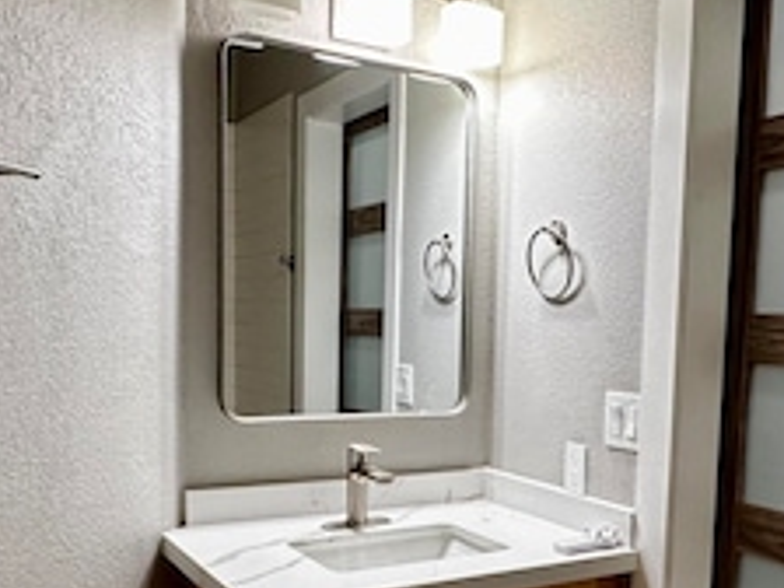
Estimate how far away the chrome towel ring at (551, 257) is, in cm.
201.0
